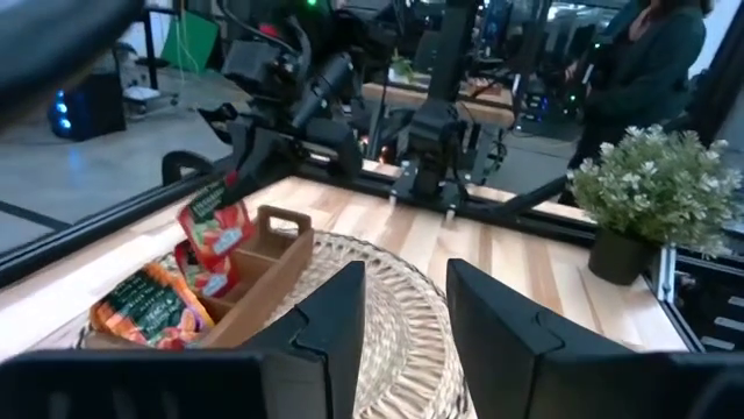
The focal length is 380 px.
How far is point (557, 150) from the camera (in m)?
3.834
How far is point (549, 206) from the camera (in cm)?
71.5
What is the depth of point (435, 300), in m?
0.449
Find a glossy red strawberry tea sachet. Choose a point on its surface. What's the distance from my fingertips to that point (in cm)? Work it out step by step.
Where the fingertips would meet: pixel (409, 278), depth ≈ 11.0 cm
Glossy red strawberry tea sachet: pixel (217, 228), depth ≈ 35.4 cm
Forward = object depth - fingertip depth = 35.4 - 11.0 = 24.4 cm
Right of the fingertips ≈ -15.7 cm
Down from the fingertips ≈ -0.4 cm
Total distance = sqrt(forward^2 + right^2 + down^2) = sqrt(24.4^2 + (-15.7)^2 + (-0.4)^2) = 29.0 cm
